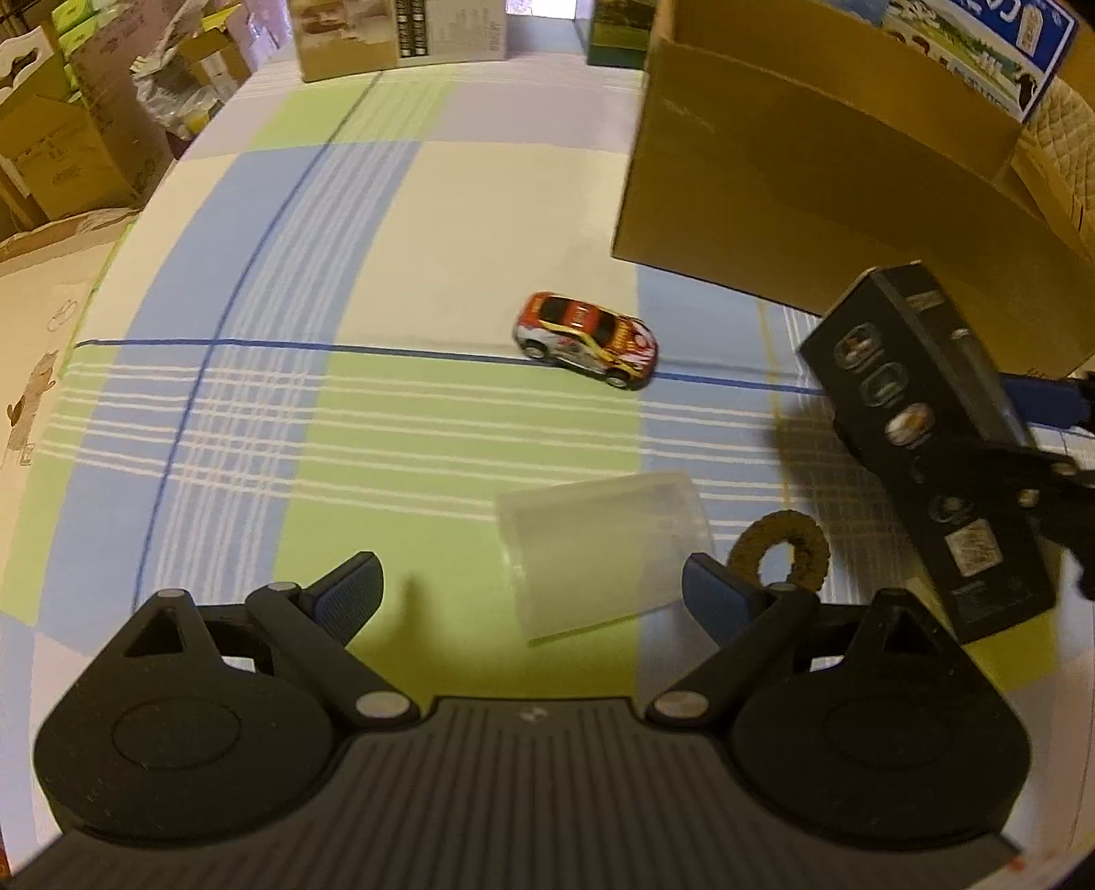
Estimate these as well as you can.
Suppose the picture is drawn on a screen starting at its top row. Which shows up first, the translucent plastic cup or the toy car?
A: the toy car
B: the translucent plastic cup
A
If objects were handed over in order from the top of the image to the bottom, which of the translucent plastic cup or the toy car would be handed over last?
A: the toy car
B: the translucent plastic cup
B
